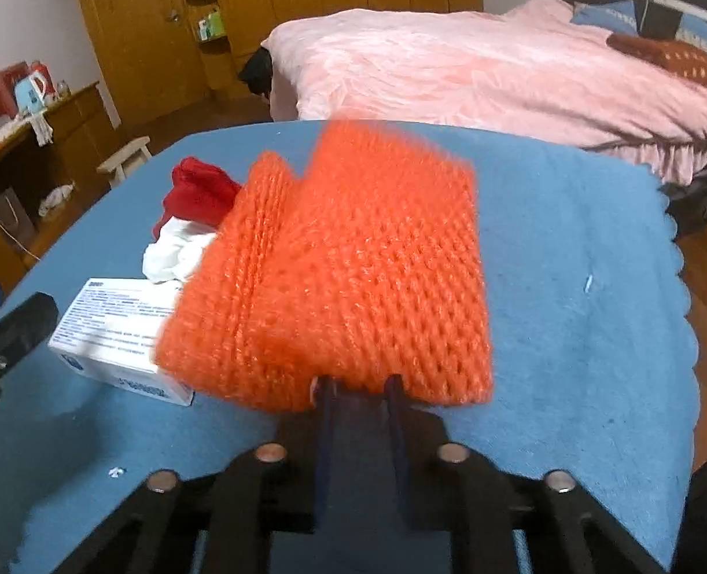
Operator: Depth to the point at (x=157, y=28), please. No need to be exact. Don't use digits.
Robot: two hundred nineteen centimetres
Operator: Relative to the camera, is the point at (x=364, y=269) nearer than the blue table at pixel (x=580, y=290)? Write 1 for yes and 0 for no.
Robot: 1
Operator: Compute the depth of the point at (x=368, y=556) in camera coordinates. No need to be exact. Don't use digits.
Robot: ten centimetres
